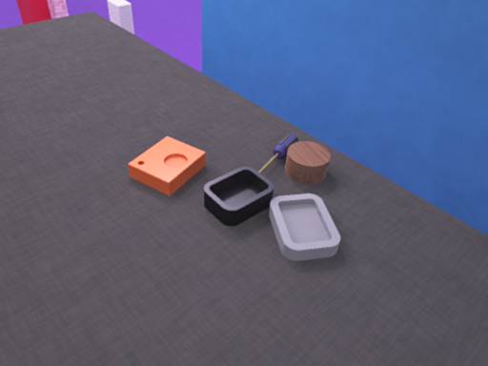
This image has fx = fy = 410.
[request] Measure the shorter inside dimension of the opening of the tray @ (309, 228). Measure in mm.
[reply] 44 mm
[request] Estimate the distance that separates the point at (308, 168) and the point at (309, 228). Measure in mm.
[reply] 87 mm
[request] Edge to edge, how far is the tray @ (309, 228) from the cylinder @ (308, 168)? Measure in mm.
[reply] 37 mm
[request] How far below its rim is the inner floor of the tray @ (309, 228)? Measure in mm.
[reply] 8 mm
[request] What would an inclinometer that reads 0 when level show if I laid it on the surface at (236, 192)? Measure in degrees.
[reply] 0°
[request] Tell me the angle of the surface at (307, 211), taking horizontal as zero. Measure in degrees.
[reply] 0°
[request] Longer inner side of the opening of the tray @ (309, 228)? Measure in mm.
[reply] 64 mm
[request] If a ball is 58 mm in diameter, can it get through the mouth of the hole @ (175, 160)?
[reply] No
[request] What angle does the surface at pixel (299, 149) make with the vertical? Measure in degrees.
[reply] 90°
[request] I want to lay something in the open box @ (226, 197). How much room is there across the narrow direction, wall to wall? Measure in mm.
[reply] 44 mm
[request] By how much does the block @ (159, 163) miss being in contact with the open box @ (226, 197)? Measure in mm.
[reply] 39 mm
